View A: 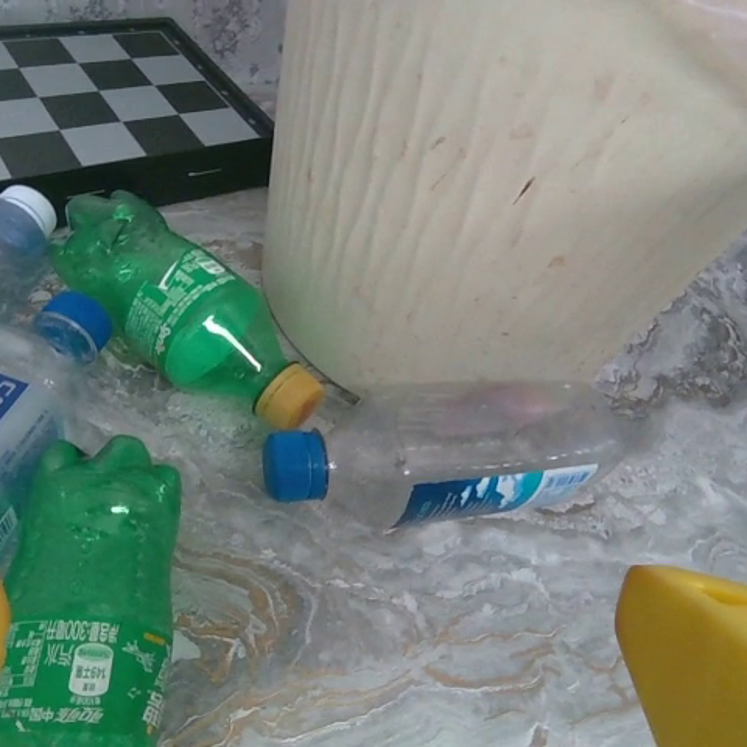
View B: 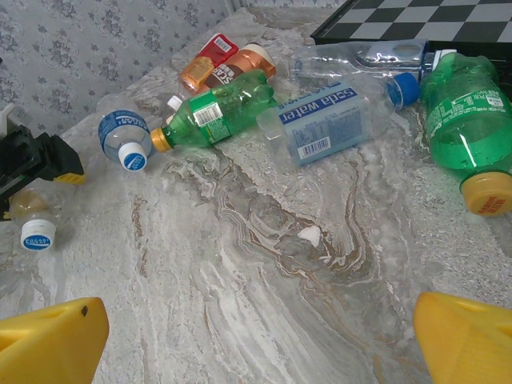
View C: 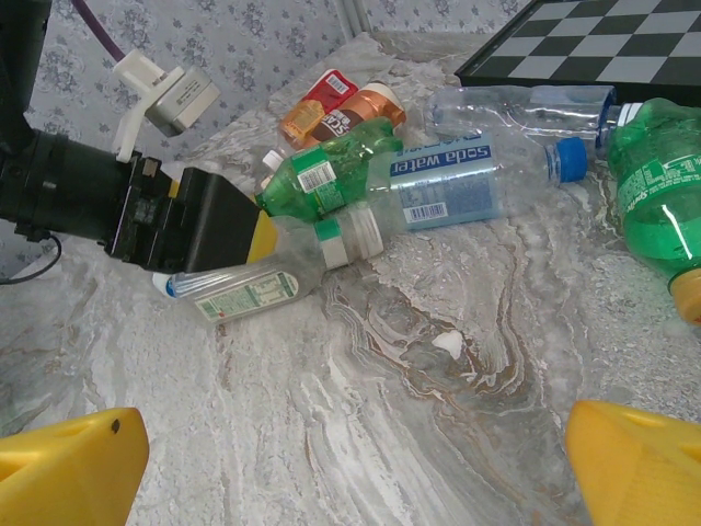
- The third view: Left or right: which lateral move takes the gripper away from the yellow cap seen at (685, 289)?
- Left.
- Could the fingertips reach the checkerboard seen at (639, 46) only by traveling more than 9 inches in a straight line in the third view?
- Yes.
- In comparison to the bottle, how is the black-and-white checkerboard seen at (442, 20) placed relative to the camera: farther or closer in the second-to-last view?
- Farther.
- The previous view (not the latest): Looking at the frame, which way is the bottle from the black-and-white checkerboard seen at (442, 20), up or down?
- Down.
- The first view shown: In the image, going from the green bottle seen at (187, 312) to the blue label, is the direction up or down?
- Down.
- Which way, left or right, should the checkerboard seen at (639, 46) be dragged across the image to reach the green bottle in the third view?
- Left.
